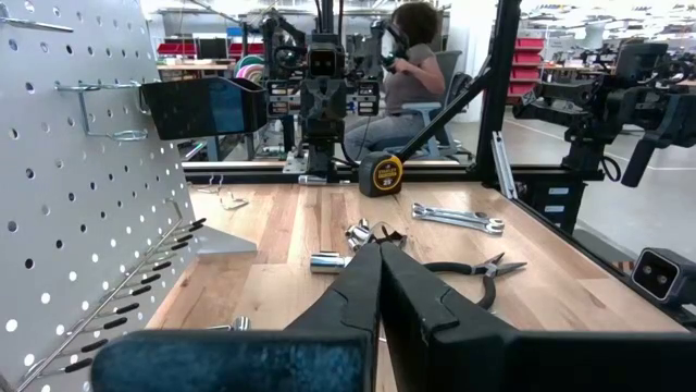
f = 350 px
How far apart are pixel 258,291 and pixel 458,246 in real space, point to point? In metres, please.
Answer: 0.282 metres
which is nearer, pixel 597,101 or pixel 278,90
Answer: pixel 278,90
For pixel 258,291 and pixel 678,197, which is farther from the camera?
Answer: pixel 678,197
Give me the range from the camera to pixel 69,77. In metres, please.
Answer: 0.258 metres
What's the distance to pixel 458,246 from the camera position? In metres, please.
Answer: 0.503 metres
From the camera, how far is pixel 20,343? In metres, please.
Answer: 0.195 metres
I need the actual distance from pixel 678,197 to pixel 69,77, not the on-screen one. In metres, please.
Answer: 4.061 metres
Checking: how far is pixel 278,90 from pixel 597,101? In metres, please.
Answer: 0.632 metres
